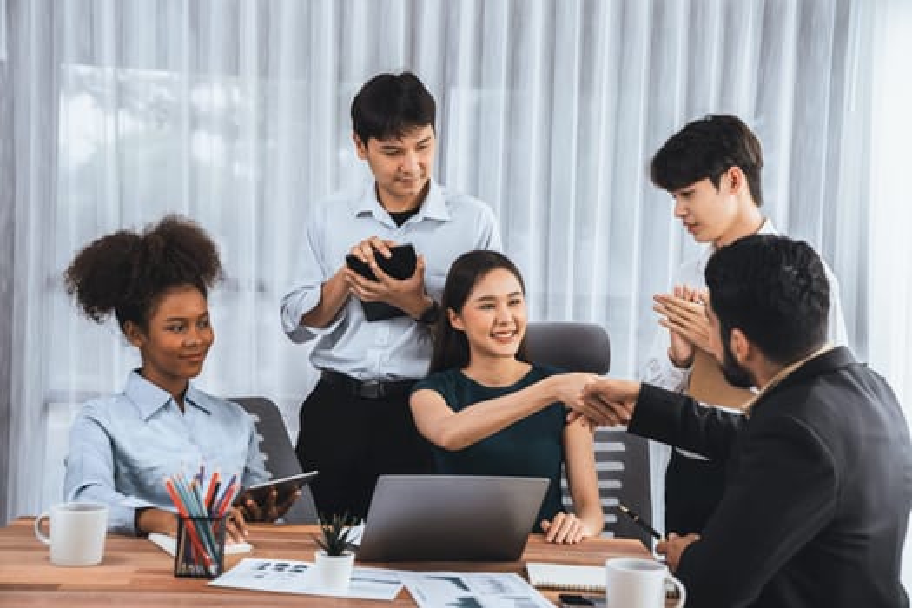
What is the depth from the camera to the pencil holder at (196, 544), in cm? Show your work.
Opposite edges: (200, 517), (200, 578)
Real size parallel to the image plane: about 9.3 cm
Size in pixels = 578 - 517 = 61 px
Focal length: about 2080 px
Depth = focal length * real size / size in pixels = 2080 * 9.3 / 61 = 317.1 cm
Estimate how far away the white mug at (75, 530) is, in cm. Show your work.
Opposite edges: (33, 532), (107, 532)
Real size parallel to the image plane: about 11.4 cm
Size in pixels = 107 - 33 = 74 px
Depth = focal length * real size / size in pixels = 2080 * 11.4 / 74 = 320.4 cm
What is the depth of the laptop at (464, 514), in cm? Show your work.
Opposite edges: (366, 518), (537, 518)
Real size parallel to the image plane: about 27.2 cm
Size in pixels = 537 - 366 = 171 px
Depth = focal length * real size / size in pixels = 2080 * 27.2 / 171 = 330.9 cm
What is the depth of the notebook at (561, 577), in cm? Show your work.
Opposite edges: (526, 575), (606, 579)
Real size parallel to the image plane: about 12.5 cm
Size in pixels = sqrt((606 - 526)^2 + (579 - 575)^2) = 80 px
Depth = focal length * real size / size in pixels = 2080 * 12.5 / 80 = 325.0 cm
